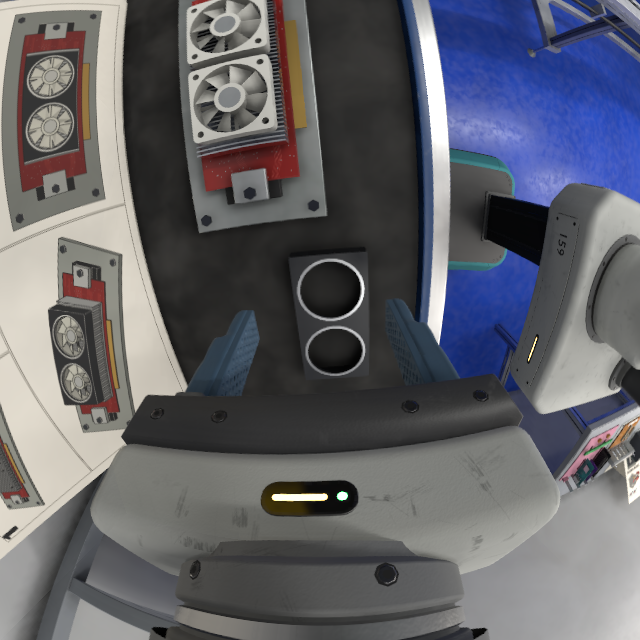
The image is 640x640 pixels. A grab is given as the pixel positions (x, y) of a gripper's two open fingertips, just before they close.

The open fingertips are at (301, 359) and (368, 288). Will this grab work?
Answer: No

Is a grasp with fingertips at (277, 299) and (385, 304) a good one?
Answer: Yes

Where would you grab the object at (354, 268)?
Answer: [[285, 320], [379, 312]]

